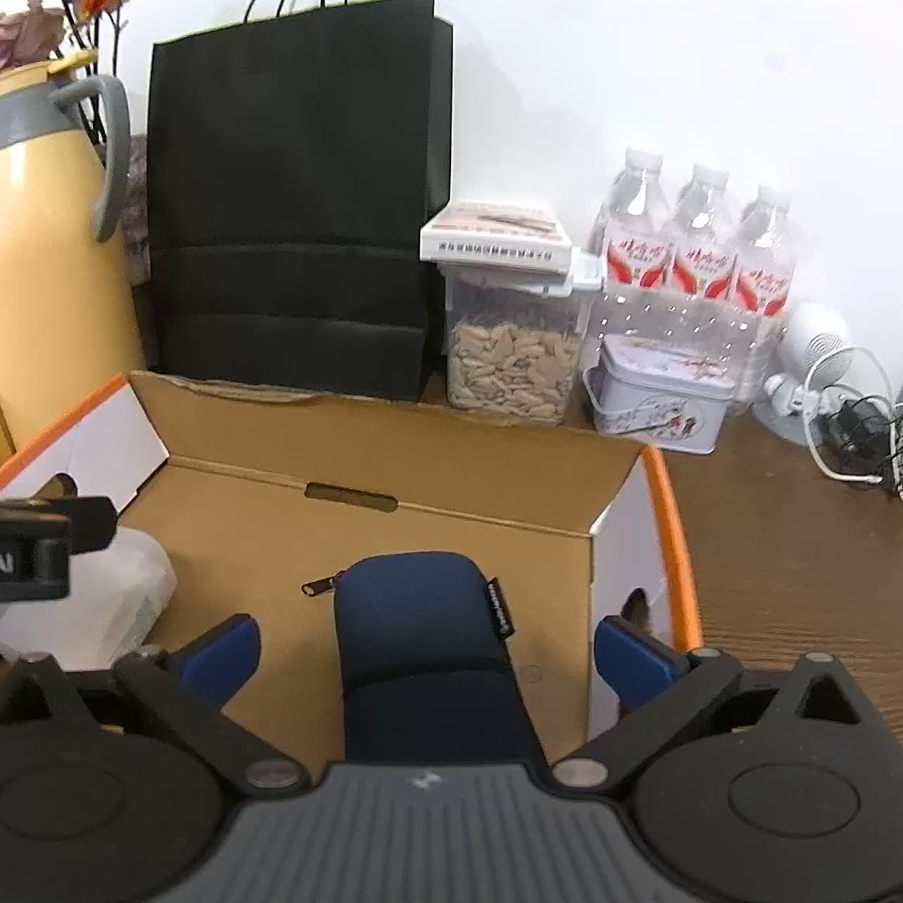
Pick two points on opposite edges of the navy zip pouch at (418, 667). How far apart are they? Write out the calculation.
True size ~ 6.8 cm
Opposite edges: (341, 673), (511, 660)
Size in the image = sqrt((511 - 341)**2 + (673 - 660)**2) = 170 px
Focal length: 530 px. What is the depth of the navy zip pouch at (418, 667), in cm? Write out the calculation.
Depth = focal length * true size / size in the image = 530 * 6.8 / 170 = 21.2 cm
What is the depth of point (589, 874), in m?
0.039
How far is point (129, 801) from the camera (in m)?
0.045
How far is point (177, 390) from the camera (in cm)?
29.8
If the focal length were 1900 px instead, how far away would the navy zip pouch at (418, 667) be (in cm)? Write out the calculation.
Depth = focal length * true size / size in the image = 1900 * 6.8 / 170 = 76.0 cm
